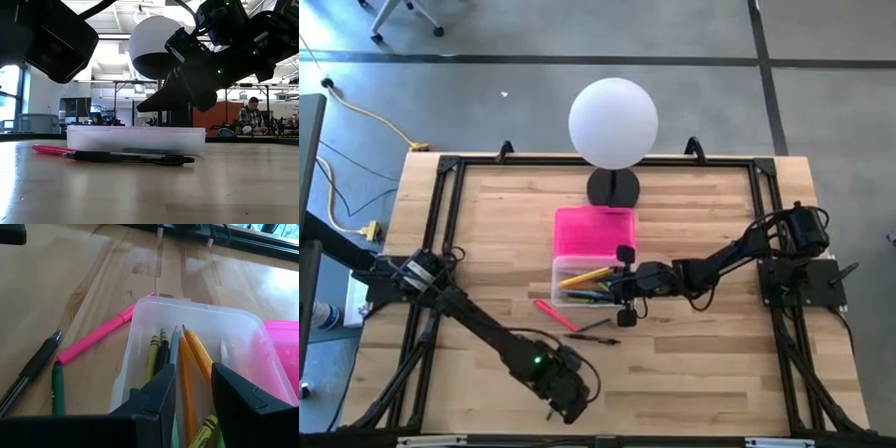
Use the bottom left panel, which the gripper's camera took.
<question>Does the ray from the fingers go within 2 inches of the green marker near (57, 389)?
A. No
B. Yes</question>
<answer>A.</answer>
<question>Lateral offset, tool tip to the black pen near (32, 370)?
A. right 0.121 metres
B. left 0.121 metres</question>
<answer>B.</answer>
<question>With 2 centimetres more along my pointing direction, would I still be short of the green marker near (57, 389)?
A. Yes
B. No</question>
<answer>A.</answer>
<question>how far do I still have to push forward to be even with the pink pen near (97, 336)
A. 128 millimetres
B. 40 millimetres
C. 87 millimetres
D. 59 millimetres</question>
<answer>C.</answer>
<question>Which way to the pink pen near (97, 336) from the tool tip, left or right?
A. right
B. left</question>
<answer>B.</answer>
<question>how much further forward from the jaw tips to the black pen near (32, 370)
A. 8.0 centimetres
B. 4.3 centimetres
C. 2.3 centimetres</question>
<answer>B.</answer>
